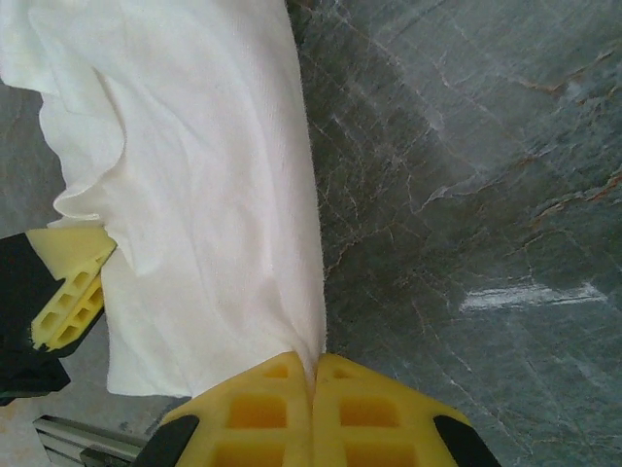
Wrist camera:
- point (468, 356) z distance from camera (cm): 13.2
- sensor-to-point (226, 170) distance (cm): 14.1
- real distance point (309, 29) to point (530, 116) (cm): 7.7
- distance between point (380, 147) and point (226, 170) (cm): 5.7
